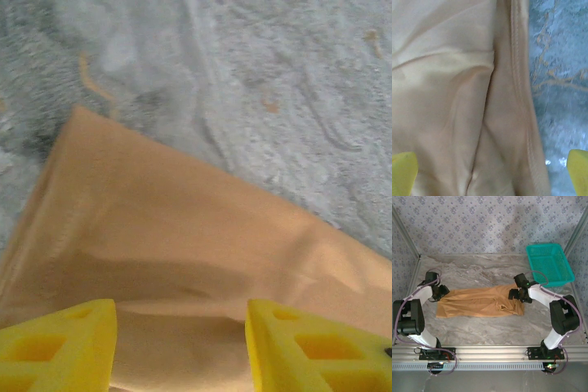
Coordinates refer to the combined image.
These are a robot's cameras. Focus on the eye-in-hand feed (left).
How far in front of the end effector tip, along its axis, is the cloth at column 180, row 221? 4.6 centimetres
